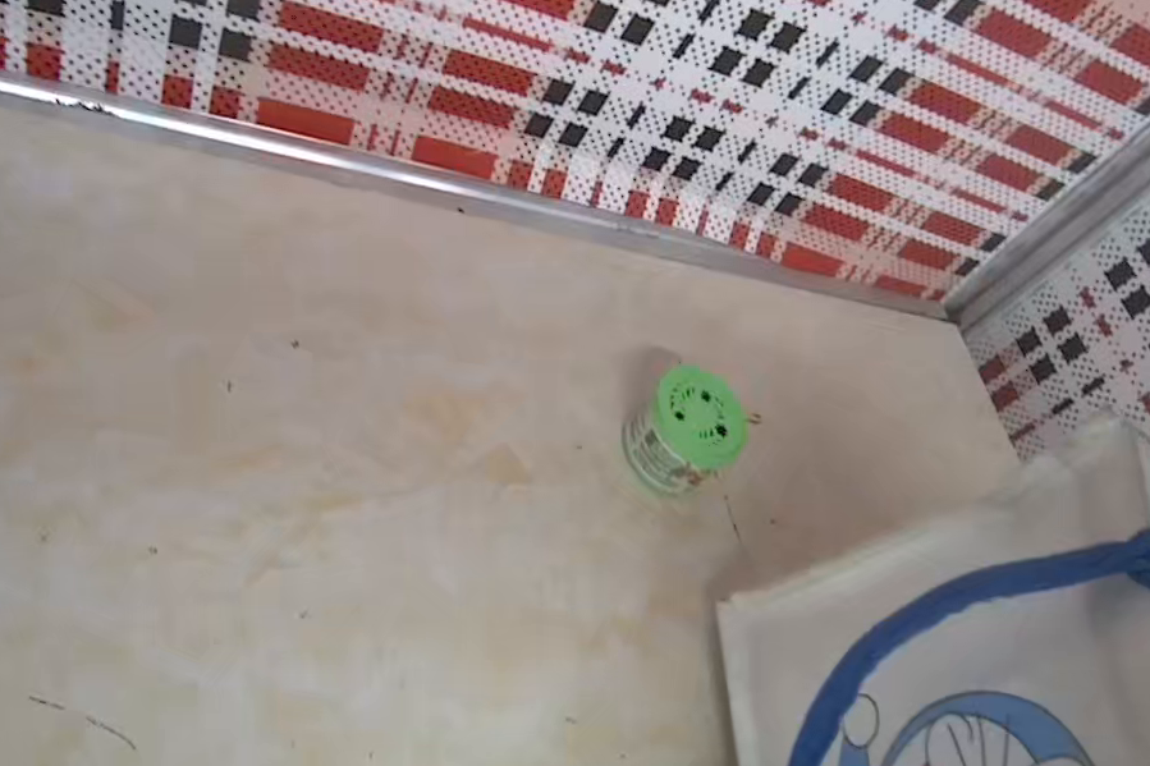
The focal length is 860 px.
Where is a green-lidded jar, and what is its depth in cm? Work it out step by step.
Position in the image: (685, 435)
Edge pixels: (629, 463), (733, 395)
Size in the image = sqrt((733 - 629)^2 + (463 - 395)^2) = 124 px
Physical size: about 8.2 cm
Distance from the camera = focal length * physical size / size in the image = 860 * 8.2 / 124 = 56.9 cm
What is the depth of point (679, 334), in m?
0.680
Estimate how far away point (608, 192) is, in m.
0.741
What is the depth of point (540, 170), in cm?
71.0
